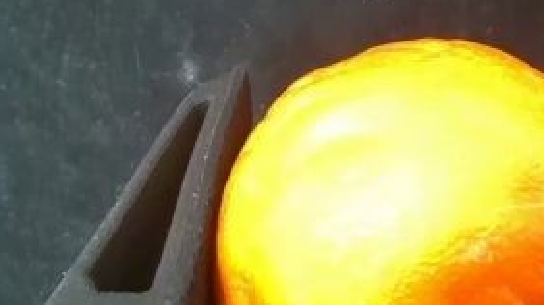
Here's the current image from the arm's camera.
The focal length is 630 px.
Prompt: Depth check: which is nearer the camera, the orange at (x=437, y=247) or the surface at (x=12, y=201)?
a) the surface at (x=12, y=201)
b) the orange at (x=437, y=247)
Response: b)

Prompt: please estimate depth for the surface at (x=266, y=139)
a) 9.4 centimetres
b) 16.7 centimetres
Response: a)

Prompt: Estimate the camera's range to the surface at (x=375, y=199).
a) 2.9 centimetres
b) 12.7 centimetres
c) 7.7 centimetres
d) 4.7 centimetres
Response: c)

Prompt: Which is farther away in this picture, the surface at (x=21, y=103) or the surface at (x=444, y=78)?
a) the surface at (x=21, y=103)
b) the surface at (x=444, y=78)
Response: a)

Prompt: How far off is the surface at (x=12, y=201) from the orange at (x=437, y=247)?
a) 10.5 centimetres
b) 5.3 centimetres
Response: a)

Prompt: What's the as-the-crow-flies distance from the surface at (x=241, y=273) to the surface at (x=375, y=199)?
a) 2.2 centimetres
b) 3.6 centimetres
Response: a)

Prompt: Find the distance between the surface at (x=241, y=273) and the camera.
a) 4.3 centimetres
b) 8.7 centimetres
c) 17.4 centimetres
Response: b)

